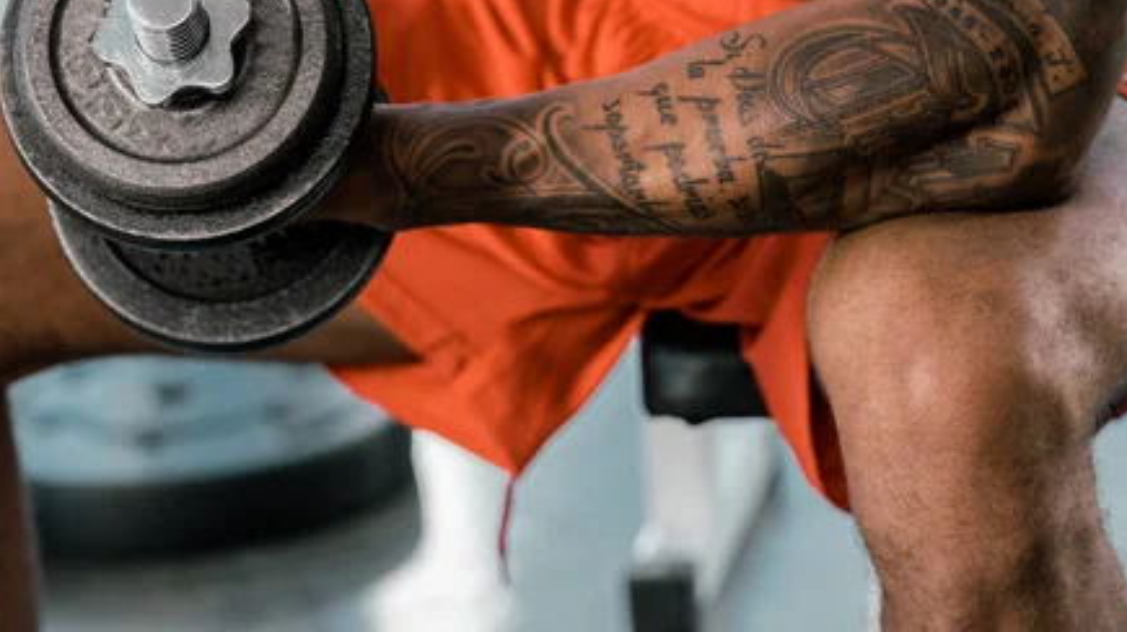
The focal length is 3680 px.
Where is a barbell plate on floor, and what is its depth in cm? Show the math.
Pixel: (195, 457)
Edges: (24, 457), (408, 451)
Apparent span = sqrt((408 - 24)^2 + (457 - 451)^2) = 384 px
True span ≈ 27.4 cm
Distance = focal length * true span / apparent span = 3680 * 27.4 / 384 = 262.6 cm
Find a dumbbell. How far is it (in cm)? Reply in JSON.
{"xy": [195, 110], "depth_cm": 164.4}
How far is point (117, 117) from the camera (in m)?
1.645
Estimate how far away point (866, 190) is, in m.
1.695
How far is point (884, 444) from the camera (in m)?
1.655
